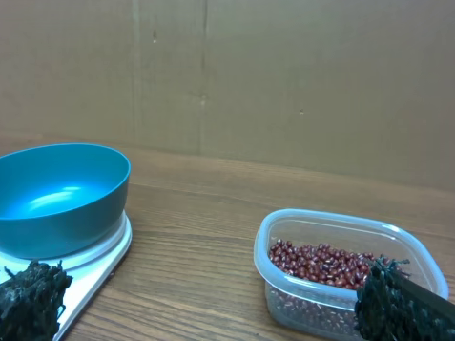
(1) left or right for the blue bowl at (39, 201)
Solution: Left
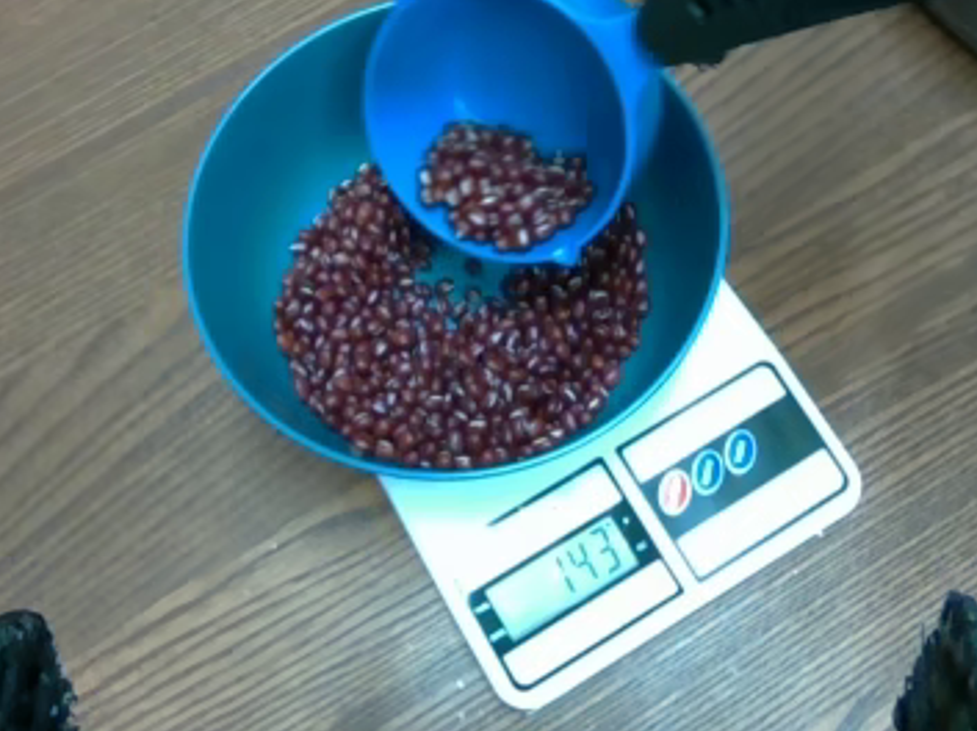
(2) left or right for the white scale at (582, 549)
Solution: Right
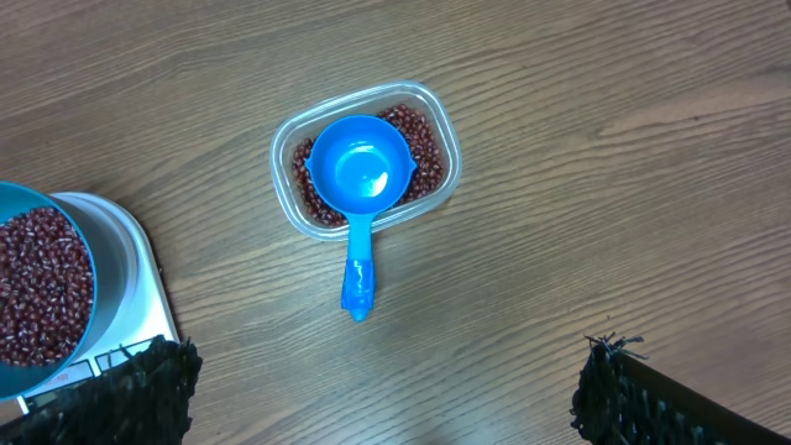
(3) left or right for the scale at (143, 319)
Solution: Left
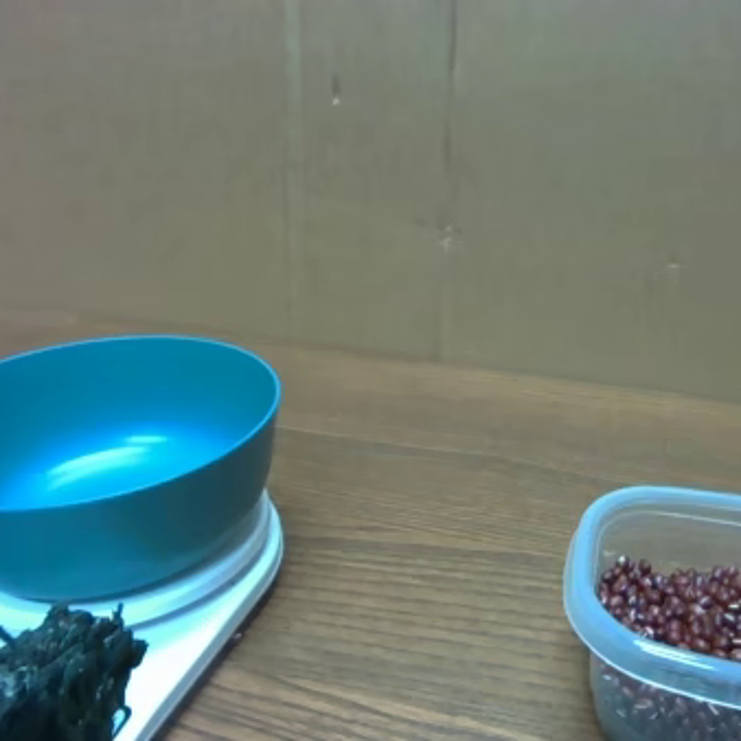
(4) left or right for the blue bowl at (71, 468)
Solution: Left
